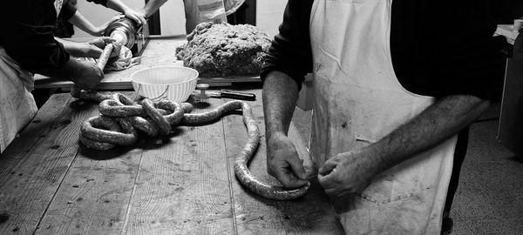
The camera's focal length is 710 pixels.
the ground meat at (225, 50) / the white ceramic bowl at (165, 83) larger = The ground meat.
